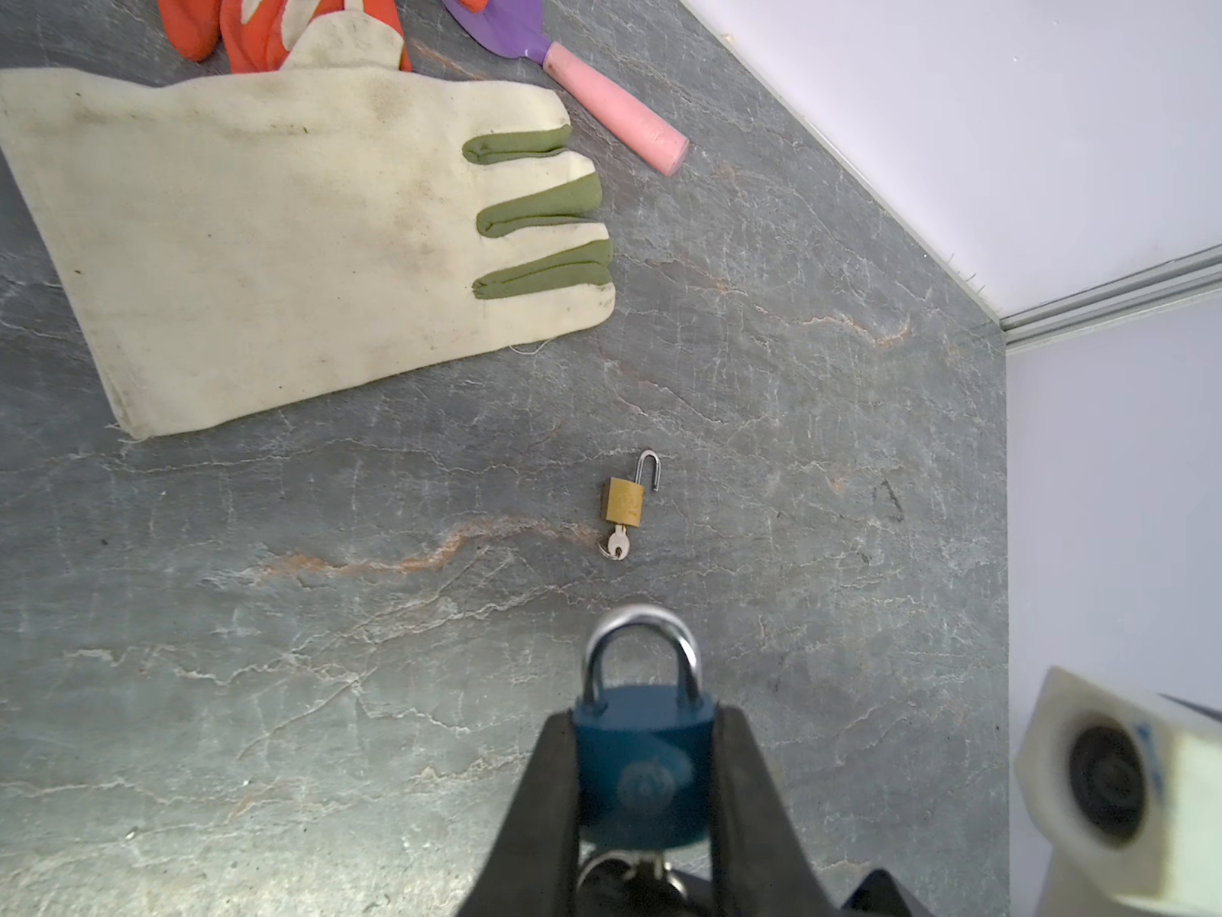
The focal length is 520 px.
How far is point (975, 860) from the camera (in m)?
0.466
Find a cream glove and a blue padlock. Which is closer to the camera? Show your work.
Cream glove: pixel (305, 234), depth ≈ 23.8 cm
Blue padlock: pixel (646, 727), depth ≈ 8.7 cm
Compare the depths: 8.7 < 23.8
Answer: blue padlock
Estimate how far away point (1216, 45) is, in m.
0.403
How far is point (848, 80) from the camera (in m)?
0.476
